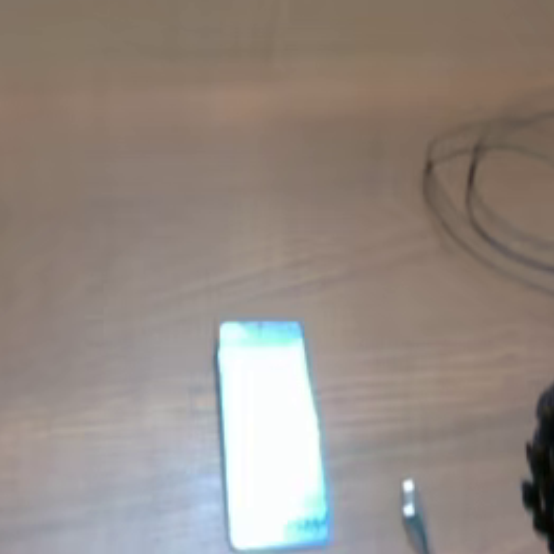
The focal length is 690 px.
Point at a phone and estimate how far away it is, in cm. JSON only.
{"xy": [269, 417], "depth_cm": 54.0}
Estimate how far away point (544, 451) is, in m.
0.096
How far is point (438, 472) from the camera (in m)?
0.541
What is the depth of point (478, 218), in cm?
70.5
